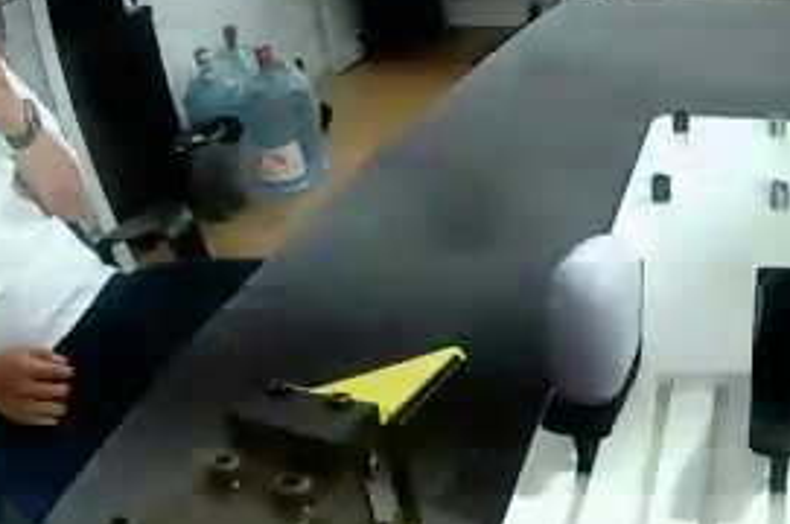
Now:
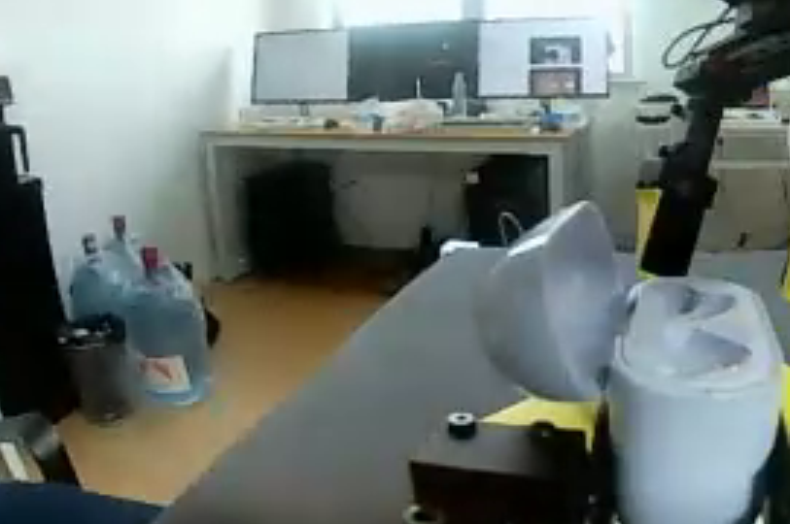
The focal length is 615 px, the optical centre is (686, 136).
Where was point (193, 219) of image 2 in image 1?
[304, 13]
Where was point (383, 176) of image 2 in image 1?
out of view
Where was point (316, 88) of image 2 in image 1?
out of view
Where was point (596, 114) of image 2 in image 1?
out of view
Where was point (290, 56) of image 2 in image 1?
out of view
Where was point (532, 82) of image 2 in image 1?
out of view
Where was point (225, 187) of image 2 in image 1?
out of view
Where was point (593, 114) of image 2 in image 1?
out of view
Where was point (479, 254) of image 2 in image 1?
out of view
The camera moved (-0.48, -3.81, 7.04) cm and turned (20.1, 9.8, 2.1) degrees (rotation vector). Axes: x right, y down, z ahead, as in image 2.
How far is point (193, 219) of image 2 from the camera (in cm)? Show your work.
Same point in image 1: (304, 13)
Lens distortion: too large to triangulate
Estimated depth: about 201.0 cm
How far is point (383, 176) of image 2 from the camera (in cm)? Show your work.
Same point in image 1: out of view, so can't triangulate
Estimated depth: about 278.5 cm
